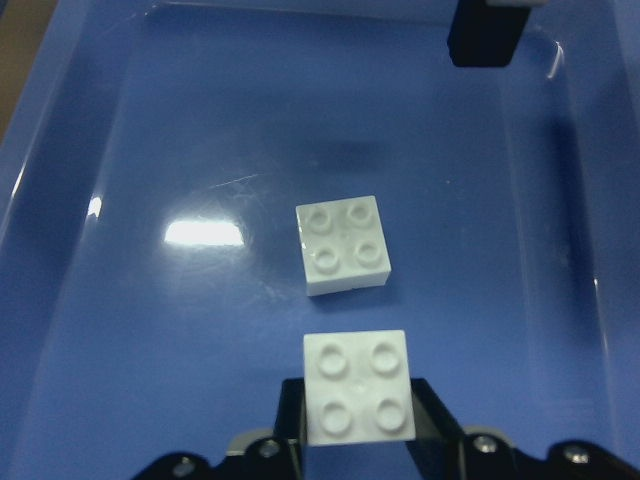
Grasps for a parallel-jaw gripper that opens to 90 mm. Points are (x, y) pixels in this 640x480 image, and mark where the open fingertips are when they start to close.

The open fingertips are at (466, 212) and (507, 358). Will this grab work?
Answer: No

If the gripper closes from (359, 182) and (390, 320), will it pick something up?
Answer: Yes

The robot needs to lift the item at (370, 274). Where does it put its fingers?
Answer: [[273, 261], [405, 241]]

